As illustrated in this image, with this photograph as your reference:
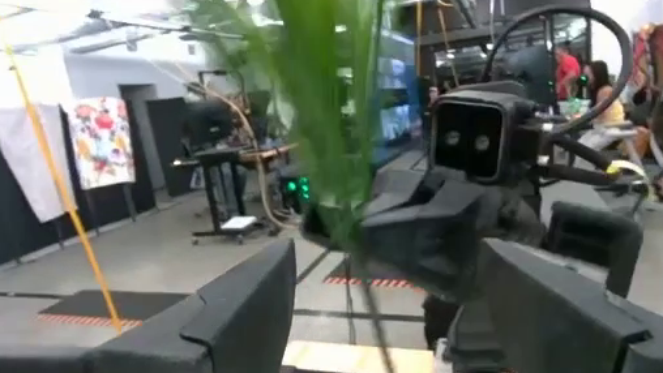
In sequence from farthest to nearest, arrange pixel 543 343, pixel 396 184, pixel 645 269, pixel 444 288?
pixel 645 269, pixel 396 184, pixel 444 288, pixel 543 343

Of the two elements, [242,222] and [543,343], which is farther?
[242,222]

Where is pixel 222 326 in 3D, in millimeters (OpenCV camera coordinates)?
(-16, 21, 65)

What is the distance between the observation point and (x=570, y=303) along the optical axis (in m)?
0.070

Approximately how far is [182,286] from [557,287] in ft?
12.838

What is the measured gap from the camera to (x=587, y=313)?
6.5cm

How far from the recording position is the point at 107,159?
18.870 feet

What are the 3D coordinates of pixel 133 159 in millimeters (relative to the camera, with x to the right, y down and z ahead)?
(-2699, -367, 5924)

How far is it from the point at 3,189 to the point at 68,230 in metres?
0.865

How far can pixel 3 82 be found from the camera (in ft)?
16.060

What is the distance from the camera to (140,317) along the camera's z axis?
10.594 feet

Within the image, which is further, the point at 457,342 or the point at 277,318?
the point at 457,342

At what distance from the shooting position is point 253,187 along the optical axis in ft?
17.196

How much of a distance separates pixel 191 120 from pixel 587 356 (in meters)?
4.731

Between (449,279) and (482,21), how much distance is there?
17.001 feet

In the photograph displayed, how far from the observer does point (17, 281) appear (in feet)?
14.344

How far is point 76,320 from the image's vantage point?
332.6cm

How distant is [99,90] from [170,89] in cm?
86.2

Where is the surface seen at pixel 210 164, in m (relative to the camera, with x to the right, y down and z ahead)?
(-1.283, -0.230, 4.593)

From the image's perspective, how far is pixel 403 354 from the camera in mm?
776

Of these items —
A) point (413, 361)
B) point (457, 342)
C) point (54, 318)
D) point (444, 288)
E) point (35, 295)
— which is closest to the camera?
point (444, 288)

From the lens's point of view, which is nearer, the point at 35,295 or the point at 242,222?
the point at 35,295

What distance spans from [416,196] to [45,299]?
4.516 metres
